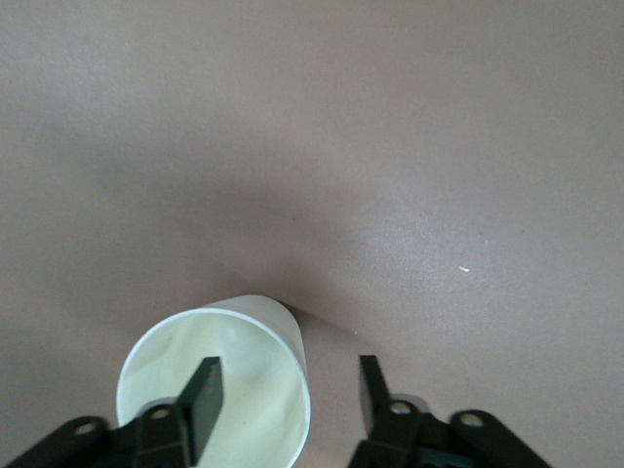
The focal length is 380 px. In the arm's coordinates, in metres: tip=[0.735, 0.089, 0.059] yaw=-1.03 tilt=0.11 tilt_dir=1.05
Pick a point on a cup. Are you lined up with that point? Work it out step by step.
Cup: at (163, 360)
Going straight down, the gripper lands at: (298, 343)
Offset right in the picture ≈ -0.057 m
Offset up in the picture ≈ 0.005 m, ignoring height (the point only appears below the landing spot because of the viewpoint)
Picture right, in the arm's axes = (cos(yaw), sin(yaw)) = (cos(-1.03), sin(-1.03)) = (0.515, -0.857)
Picture up, in the arm's axes = (-sin(yaw), cos(yaw)) = (0.857, 0.515)
Move = offset right × picture right + offset up × picture up = -0.057 × (0.515, -0.857) + 0.005 × (0.857, 0.515) = (-0.025, 0.051) m
New position = tip + move = (0.735, 0.089) + (-0.025, 0.051) = (0.710, 0.140) m
Length of the move = √((-0.025)² + 0.051²) = 0.057 m
Lined up (within 0.02 m)? 0.057 ≥ 0.02, so no
